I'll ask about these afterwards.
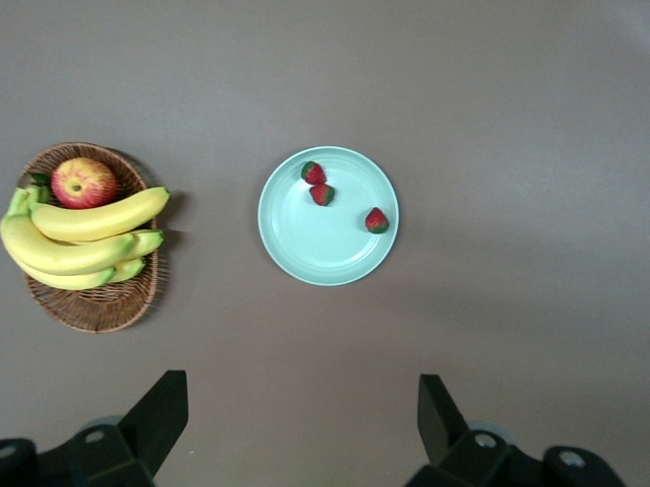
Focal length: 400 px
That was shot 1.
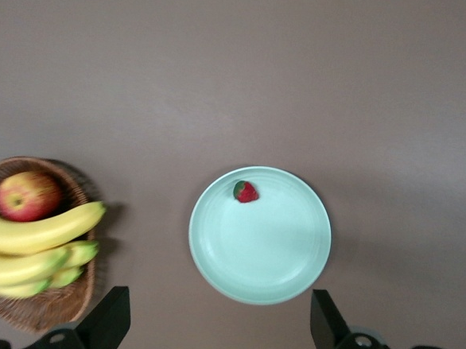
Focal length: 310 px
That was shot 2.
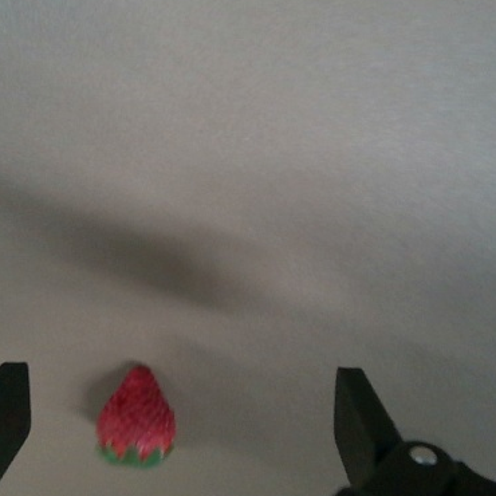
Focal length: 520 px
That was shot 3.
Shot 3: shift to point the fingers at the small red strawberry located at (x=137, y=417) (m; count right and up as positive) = -0.02, -0.03
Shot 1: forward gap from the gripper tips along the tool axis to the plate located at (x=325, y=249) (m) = 0.42
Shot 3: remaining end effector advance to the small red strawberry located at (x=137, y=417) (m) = 0.04
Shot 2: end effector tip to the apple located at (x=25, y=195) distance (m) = 0.38
